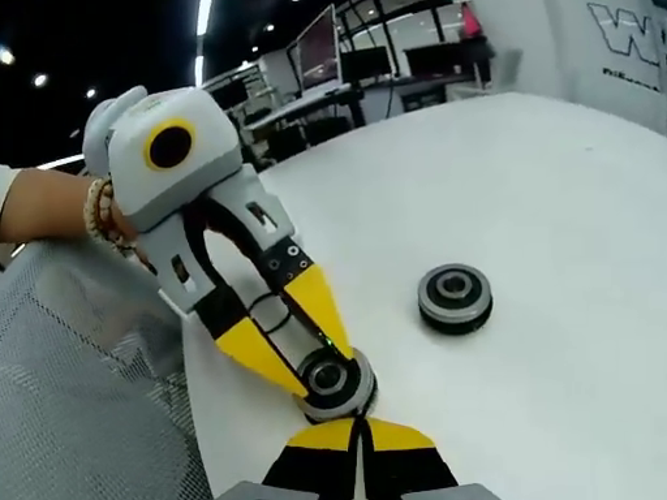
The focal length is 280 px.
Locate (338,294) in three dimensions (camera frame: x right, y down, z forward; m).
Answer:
(0.003, 0.032, 0.194)

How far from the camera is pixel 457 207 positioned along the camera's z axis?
0.24 meters

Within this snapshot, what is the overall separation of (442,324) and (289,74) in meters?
5.77

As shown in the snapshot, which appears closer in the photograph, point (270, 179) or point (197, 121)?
point (197, 121)

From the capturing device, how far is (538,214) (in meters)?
0.19

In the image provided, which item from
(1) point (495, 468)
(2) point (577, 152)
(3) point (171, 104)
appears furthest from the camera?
(2) point (577, 152)

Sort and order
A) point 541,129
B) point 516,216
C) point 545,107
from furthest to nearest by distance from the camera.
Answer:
point 545,107
point 541,129
point 516,216

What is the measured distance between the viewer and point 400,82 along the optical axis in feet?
5.97

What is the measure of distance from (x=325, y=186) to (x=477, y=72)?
2343 millimetres

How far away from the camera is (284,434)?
0.12 metres

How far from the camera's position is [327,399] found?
0.11 meters

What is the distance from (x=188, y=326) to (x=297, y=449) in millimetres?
198

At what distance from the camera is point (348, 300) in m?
0.19

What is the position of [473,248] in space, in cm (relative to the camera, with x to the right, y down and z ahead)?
(10.4, -0.3, 18.7)

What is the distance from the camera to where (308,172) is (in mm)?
448

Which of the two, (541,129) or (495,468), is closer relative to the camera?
(495,468)

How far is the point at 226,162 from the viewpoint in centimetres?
14.2

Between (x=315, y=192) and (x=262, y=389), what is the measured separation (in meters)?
0.27

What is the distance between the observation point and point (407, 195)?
28.0 cm

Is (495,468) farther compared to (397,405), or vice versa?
(397,405)

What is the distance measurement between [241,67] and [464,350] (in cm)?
583.3

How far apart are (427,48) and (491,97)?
2.46 meters

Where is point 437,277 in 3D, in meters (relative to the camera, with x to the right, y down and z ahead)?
(0.059, 0.015, 0.149)
